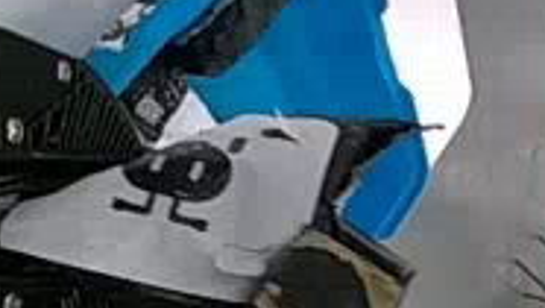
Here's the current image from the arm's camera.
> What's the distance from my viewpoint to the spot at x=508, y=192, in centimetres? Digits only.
326.8
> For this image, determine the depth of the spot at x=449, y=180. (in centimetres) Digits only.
267.1
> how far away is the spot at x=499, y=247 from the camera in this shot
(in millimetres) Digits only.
3465
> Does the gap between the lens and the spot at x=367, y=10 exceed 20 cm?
Yes.
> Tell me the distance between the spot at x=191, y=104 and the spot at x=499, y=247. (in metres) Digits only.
3.358
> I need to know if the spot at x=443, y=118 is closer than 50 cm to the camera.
No.
